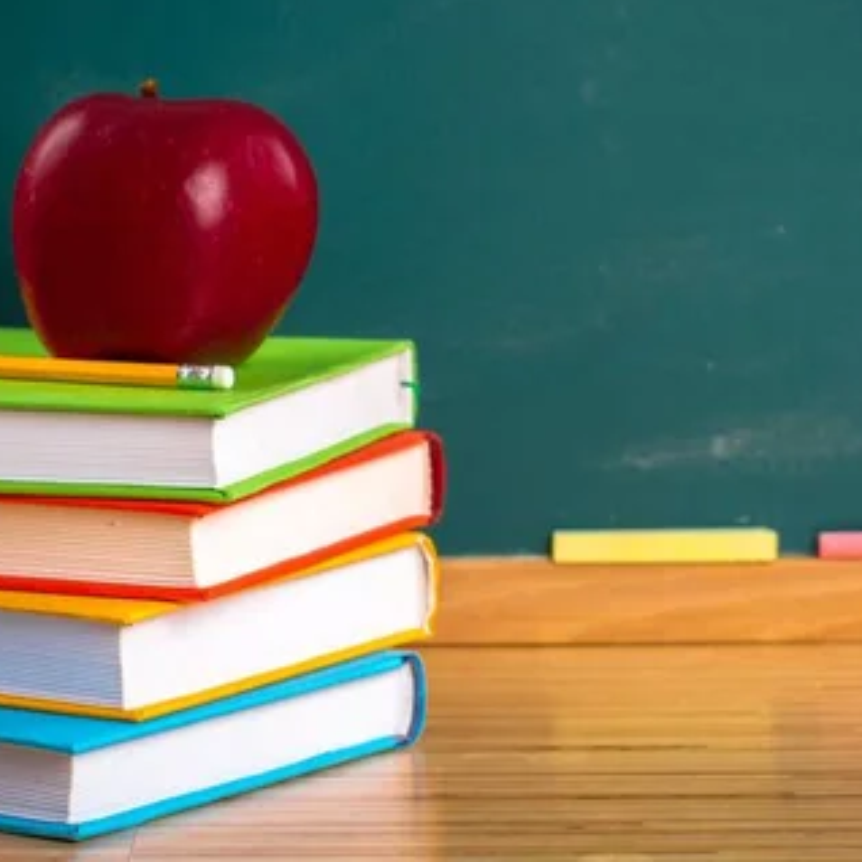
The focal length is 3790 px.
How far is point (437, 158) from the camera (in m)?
1.216
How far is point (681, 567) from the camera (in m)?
1.220
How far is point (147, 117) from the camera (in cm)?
107.7
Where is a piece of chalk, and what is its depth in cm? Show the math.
Pixel: (665, 546)
Endpoints: (551, 548), (776, 543)
Span in the image = √((776 − 551)² + (548 − 543)²) = 225 px
True span ≈ 7.2 cm
Depth = focal length × true span / span in the image = 3790 × 7.2 / 225 = 121.3 cm
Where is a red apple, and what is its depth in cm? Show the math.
Pixel: (161, 229)
Endpoints: (14, 250), (318, 204)
Span in the image = √((318 − 14)² + (250 − 204)²) = 307 px
True span ≈ 8.7 cm
Depth = focal length × true span / span in the image = 3790 × 8.7 / 307 = 107.4 cm
